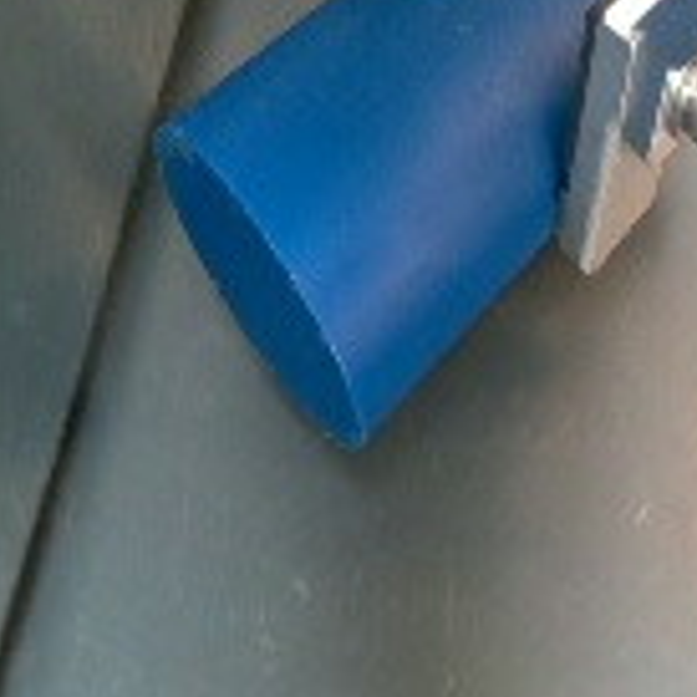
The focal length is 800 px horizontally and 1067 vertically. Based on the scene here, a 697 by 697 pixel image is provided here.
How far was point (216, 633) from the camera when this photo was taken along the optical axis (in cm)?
13.2

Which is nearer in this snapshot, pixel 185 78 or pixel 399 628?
pixel 399 628

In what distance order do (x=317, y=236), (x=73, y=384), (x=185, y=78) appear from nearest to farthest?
(x=317, y=236), (x=73, y=384), (x=185, y=78)

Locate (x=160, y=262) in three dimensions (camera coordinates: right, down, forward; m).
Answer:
(-0.038, -0.013, 0.165)

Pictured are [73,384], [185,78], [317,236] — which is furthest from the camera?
[185,78]

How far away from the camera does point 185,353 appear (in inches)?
6.11

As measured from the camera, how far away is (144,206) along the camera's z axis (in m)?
0.172

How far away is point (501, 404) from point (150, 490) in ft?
0.207

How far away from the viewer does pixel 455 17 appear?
0.140 metres

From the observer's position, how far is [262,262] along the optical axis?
130 millimetres

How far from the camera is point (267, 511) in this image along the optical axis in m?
0.140

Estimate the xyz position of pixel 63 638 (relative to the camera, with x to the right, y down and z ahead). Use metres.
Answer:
(-0.045, 0.034, 0.133)

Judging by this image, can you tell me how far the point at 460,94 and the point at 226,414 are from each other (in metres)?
0.060

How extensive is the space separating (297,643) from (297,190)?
5.4cm

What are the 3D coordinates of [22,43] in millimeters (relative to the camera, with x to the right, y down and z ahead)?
(-61, -43, 153)

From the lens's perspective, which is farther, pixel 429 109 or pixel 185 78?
pixel 185 78

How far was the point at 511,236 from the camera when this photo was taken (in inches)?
5.55

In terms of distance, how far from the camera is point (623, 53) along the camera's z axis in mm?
112

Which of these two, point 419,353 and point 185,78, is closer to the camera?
point 419,353

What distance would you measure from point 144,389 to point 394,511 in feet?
0.163

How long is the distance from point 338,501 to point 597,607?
0.148 feet

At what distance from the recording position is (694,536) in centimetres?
13.3

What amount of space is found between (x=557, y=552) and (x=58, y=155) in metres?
0.106
